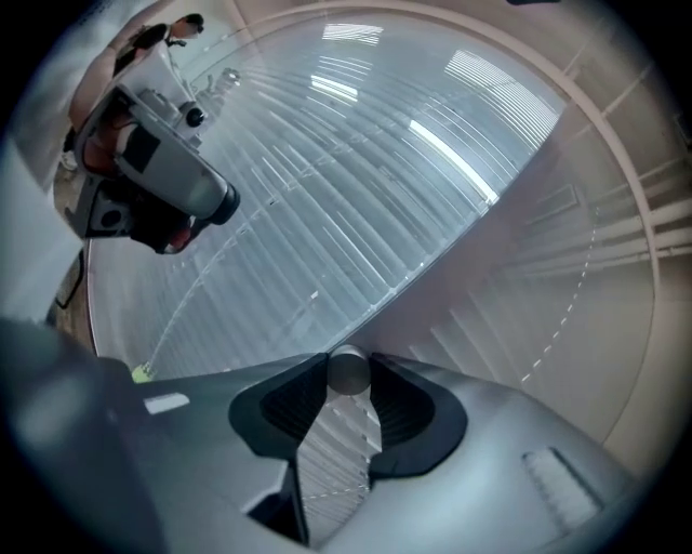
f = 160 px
Operator: Let me know the depth of the round grey tilt wand seen at (x=346, y=371).
Robot: Somewhere near 4.2 inches.
Operator: Tell me the distance from the viewpoint to the surface at (x=350, y=212).
Robot: About 5.8 inches.
Operator: The surface at (x=448, y=214): how much farther than the surface at (x=359, y=386)?
Robot: It's 1.2 inches deeper.
Operator: how far away is the surface at (x=228, y=337) from the camera in this shot
Robot: About 6.0 inches from the camera.
Operator: how far away is the surface at (x=325, y=274) from the camera in this shot
Robot: 5.7 inches.
